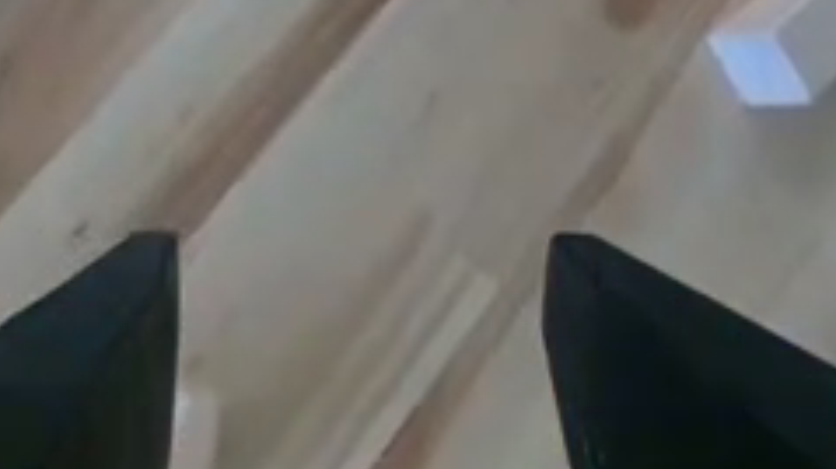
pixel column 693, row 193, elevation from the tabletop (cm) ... 0.0
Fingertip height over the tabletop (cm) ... 21.4
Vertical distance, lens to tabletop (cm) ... 31.3
